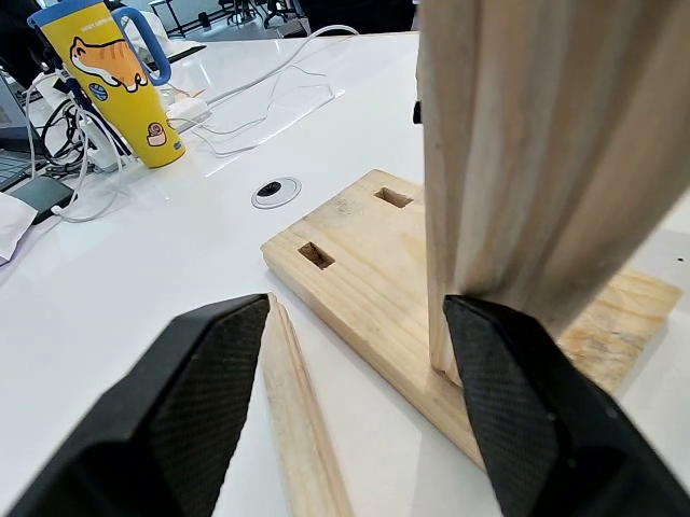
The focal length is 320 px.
Question: How far off is the spot at (168, 127) from whoever took this picture?
Answer: 50.4 centimeters.

Question: Estimate the true distance between the spot at (56, 275) and the spot at (426, 410).
Answer: 43.2 centimeters.

Question: From this vantage point, how far off is the spot at (56, 275)?
Answer: 37.0 centimeters.

Question: How far off is the spot at (320, 373) from whoever took this picture?
Answer: 20.1 centimeters.

Question: Camera-to-spot at (467, 298) range?
Answer: 8.2 centimeters.

Question: How much deeper does the spot at (166, 241) sit in the image than the spot at (632, 310)?
Answer: 19.7 centimeters.

Question: Checking: how far is the spot at (426, 410) from my camera right now?
Answer: 16.3 centimeters.

